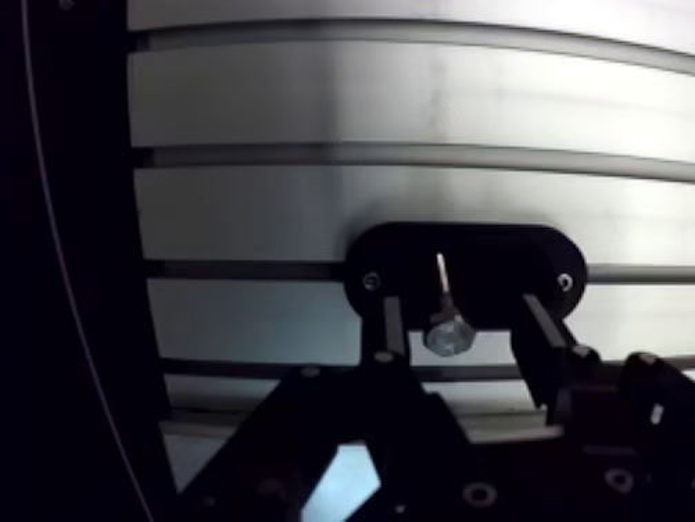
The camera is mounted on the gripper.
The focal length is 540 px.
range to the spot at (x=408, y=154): 21.5 cm
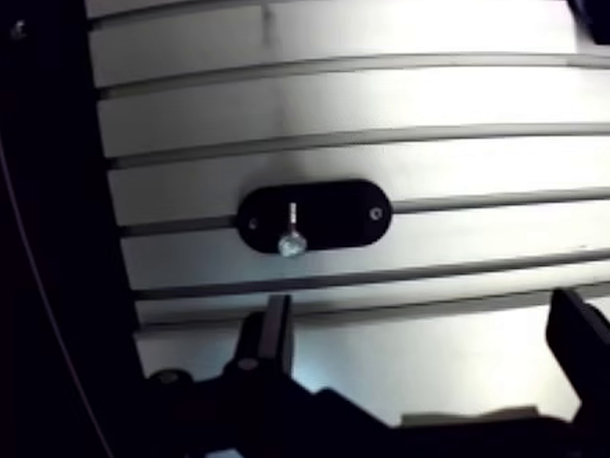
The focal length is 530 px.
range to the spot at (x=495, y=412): 40.0 cm
